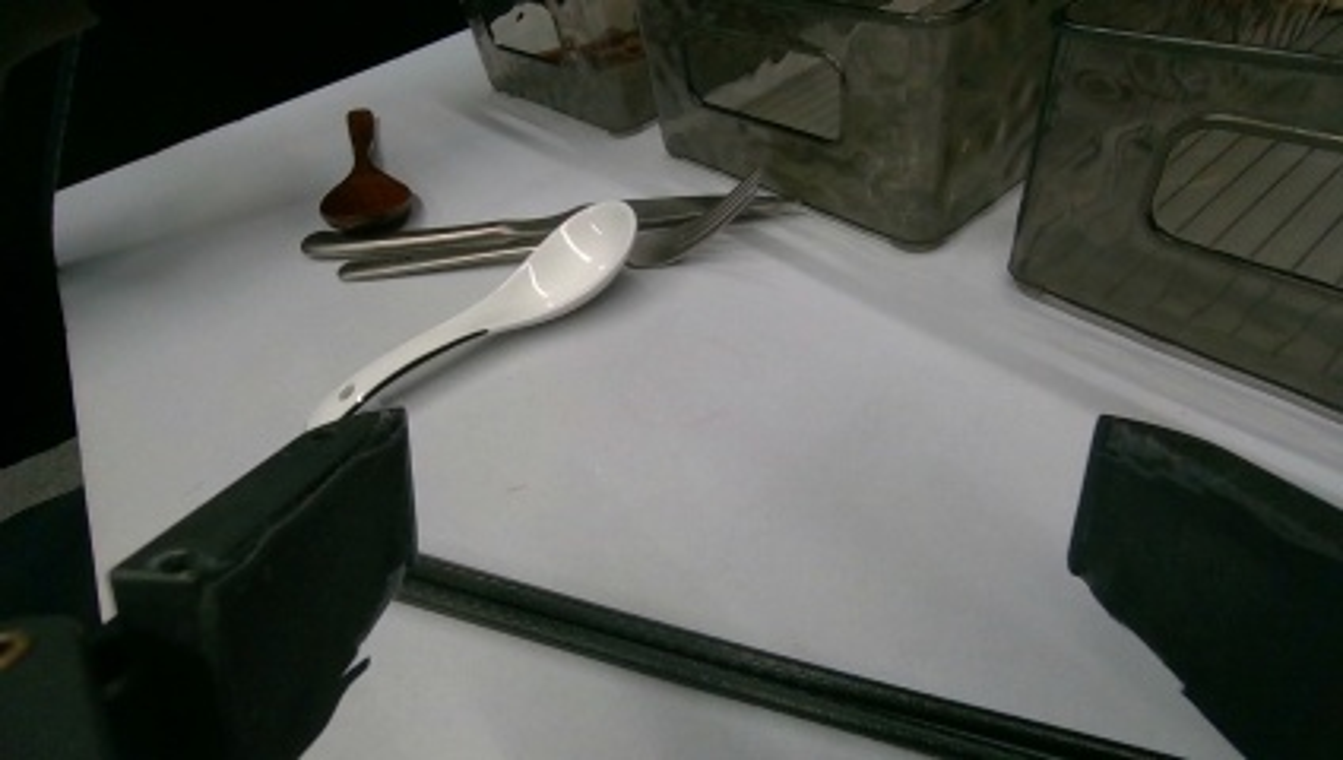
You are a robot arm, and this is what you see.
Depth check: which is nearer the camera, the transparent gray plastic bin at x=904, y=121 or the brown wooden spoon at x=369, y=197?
transparent gray plastic bin
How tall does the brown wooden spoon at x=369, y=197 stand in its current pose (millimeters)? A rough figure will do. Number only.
20
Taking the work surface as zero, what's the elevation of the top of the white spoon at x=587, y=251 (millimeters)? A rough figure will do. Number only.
22
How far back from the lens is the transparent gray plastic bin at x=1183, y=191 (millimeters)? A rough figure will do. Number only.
166
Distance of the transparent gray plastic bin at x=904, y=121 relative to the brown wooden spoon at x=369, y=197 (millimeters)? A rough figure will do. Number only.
235
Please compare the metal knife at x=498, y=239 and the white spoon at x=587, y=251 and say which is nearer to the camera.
white spoon
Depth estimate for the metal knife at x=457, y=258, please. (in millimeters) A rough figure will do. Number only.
288
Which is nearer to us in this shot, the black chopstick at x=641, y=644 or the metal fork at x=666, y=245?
black chopstick
